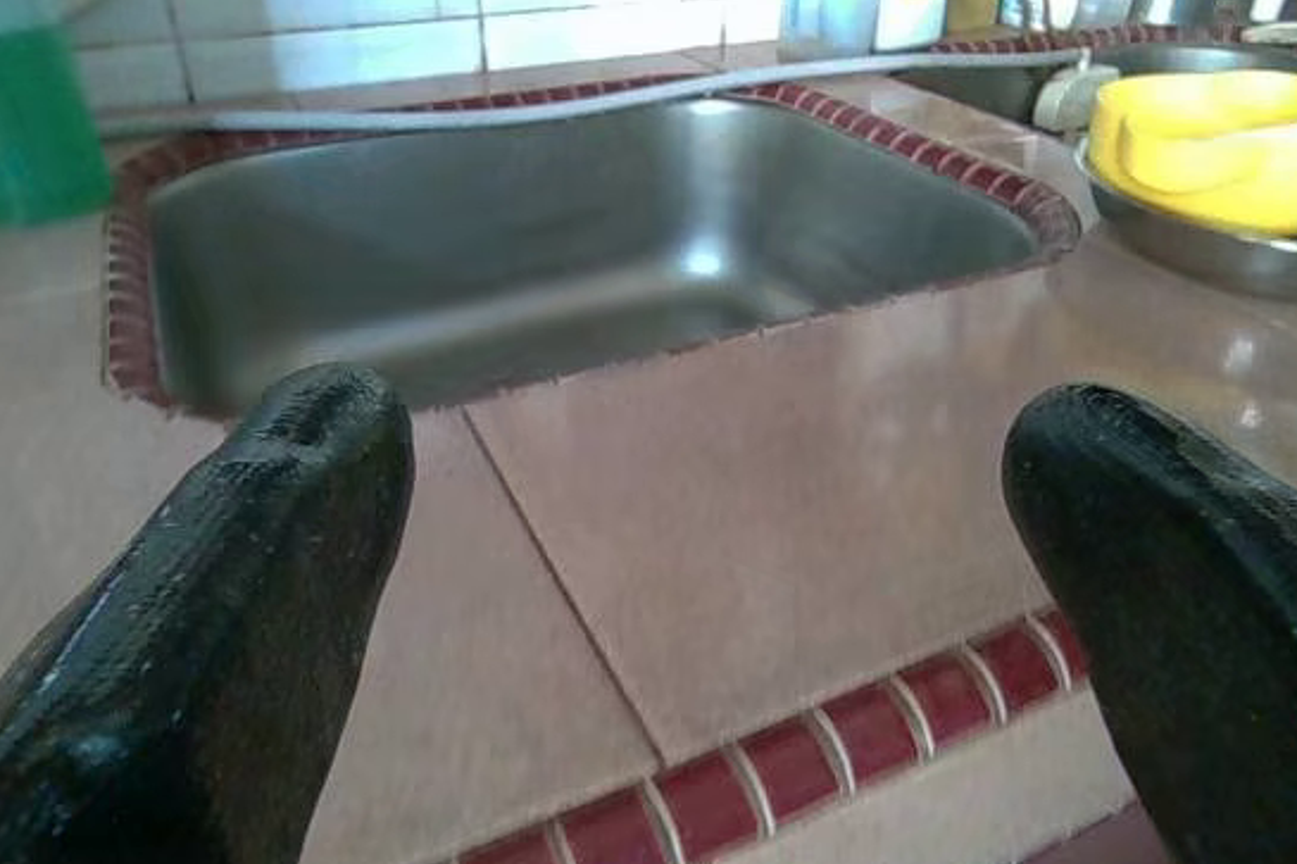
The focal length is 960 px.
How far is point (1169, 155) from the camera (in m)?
0.37
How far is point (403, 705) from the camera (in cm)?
20.6
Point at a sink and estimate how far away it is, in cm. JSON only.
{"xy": [572, 236], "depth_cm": 66.9}
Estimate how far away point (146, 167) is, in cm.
51.5
